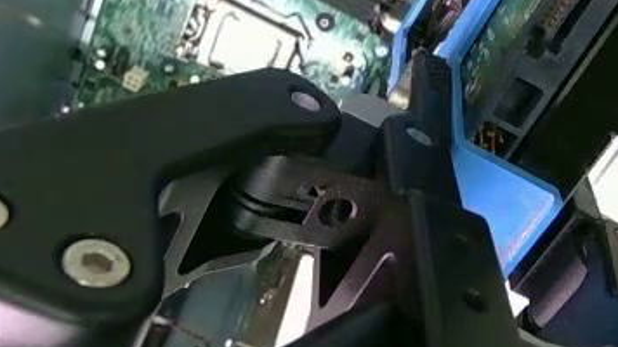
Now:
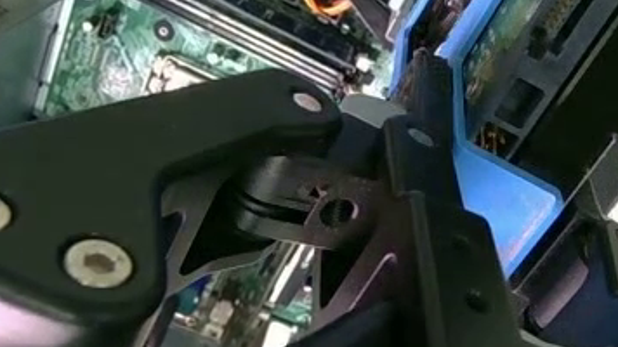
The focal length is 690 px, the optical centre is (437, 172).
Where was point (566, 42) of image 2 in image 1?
moved
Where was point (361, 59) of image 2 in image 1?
out of view
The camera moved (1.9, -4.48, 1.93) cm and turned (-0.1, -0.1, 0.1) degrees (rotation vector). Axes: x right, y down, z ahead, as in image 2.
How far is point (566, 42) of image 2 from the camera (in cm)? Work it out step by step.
Same point in image 1: it moved, so can't triangulate
Depth by eye ≈ 12.7 cm
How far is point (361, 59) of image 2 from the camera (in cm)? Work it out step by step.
Same point in image 1: out of view, so can't triangulate
Depth by eye ≈ 36.7 cm
